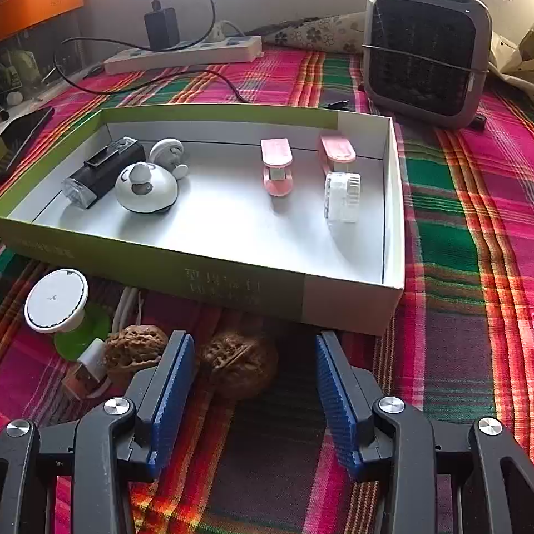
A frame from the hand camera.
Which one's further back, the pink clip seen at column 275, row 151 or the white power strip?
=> The white power strip
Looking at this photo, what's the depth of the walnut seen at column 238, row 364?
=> 12 cm
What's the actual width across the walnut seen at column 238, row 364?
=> 3 cm
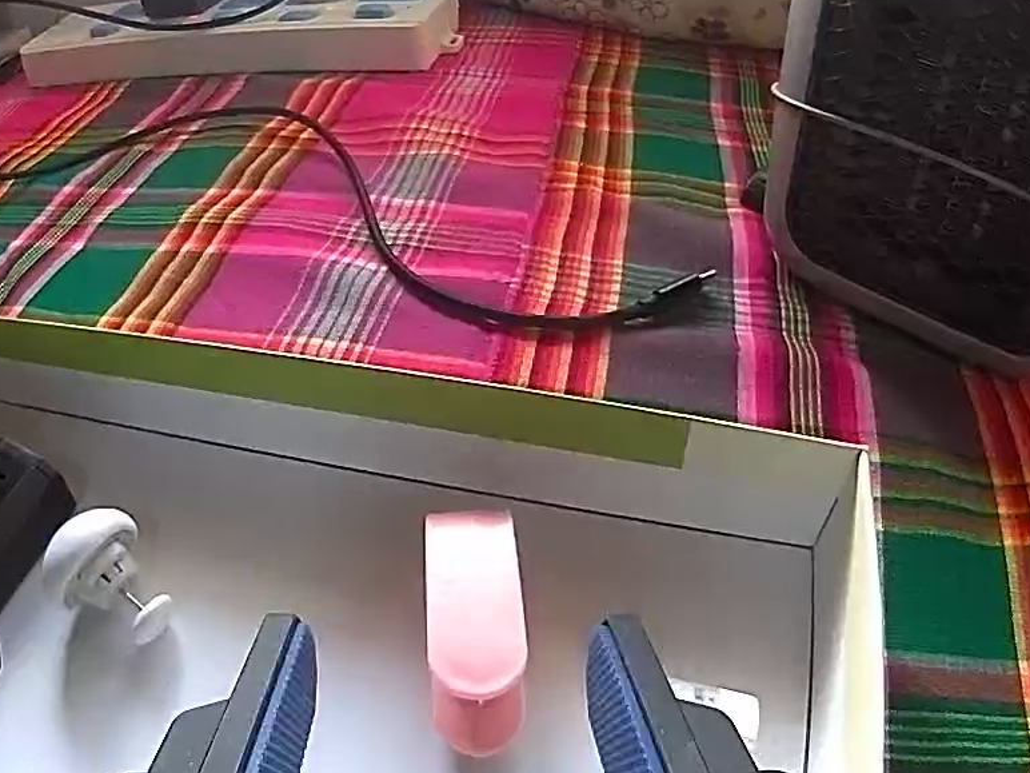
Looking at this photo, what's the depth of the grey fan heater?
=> 16 cm
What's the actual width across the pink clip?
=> 2 cm
